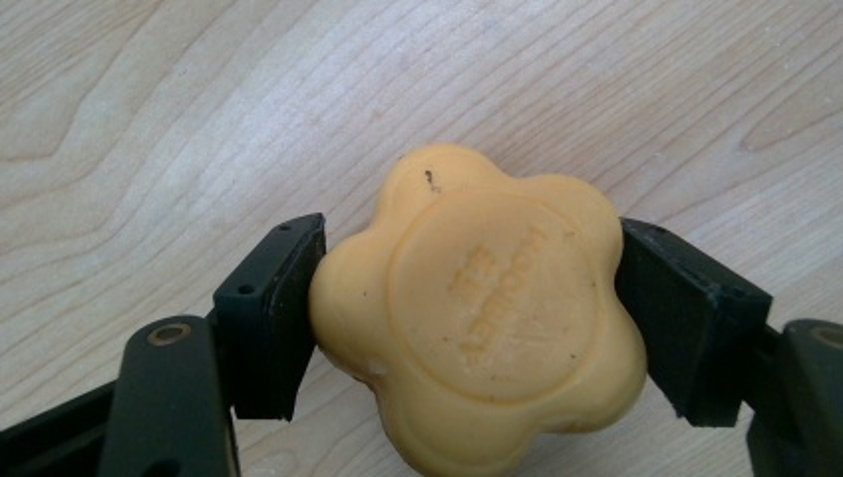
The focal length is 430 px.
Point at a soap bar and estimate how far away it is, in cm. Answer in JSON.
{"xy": [470, 317], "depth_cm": 6.8}
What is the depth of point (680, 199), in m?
0.131
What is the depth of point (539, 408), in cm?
6.7
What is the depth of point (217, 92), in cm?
12.3
